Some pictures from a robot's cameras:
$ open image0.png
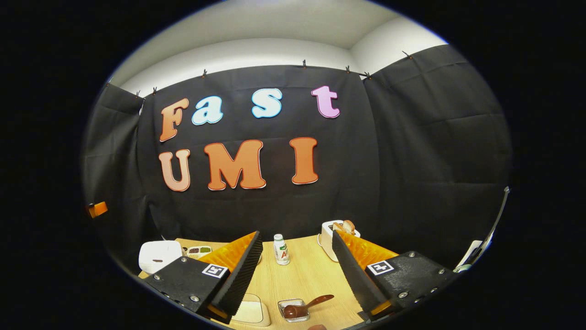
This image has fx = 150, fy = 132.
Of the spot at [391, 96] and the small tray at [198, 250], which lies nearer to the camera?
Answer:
The small tray at [198, 250]
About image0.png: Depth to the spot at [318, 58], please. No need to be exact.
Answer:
40 in
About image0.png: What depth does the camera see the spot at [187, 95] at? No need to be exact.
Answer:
28 in
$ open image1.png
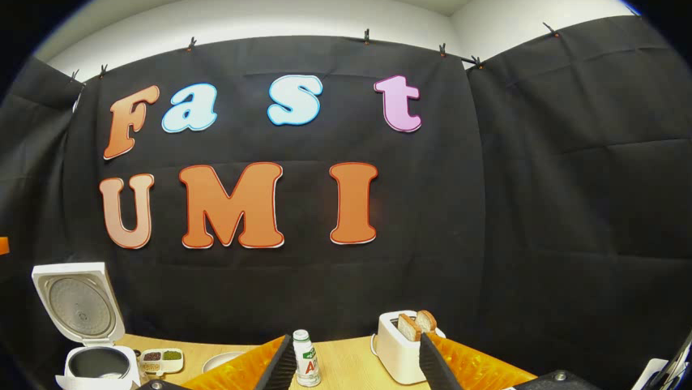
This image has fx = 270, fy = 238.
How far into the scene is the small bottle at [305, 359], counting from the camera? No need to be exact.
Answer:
18 in
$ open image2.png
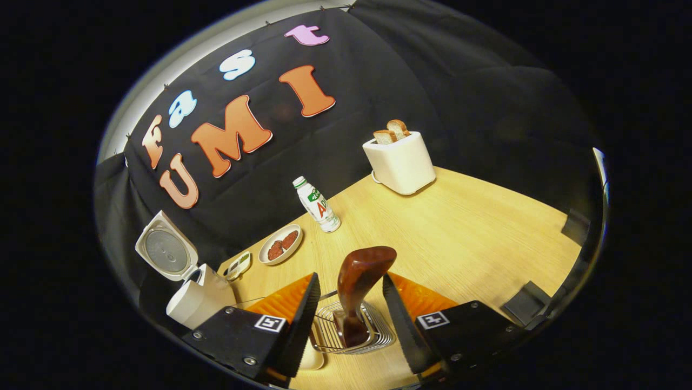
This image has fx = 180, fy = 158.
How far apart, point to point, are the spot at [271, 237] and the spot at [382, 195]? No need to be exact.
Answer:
17 in
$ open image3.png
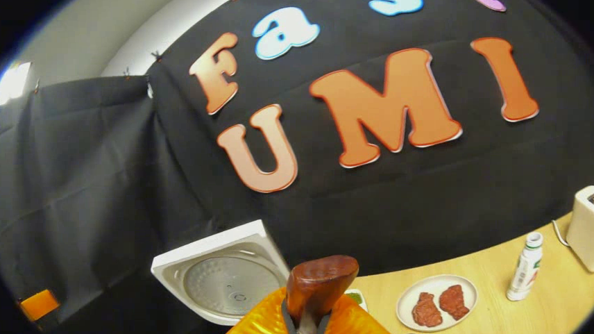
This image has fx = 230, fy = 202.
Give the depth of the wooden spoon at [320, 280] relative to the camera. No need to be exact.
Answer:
3 in
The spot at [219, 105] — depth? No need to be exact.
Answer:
31 in
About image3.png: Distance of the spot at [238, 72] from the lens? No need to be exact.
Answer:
28 in
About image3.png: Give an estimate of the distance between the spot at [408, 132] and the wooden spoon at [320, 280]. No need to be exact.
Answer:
22 in
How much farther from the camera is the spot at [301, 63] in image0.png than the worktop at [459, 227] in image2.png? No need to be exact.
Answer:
28 in
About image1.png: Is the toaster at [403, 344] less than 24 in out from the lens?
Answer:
Yes
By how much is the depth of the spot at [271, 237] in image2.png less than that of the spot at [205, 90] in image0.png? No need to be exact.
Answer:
5 in
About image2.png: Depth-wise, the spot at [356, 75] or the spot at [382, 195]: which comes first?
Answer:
The spot at [382, 195]
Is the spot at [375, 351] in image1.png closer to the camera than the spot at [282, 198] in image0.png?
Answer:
Yes
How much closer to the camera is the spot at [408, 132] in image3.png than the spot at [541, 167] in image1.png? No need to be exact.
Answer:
7 in
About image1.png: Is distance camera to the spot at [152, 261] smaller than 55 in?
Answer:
Yes
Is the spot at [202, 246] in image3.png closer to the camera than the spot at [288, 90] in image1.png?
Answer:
Yes
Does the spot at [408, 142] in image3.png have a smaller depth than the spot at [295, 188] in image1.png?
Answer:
Yes
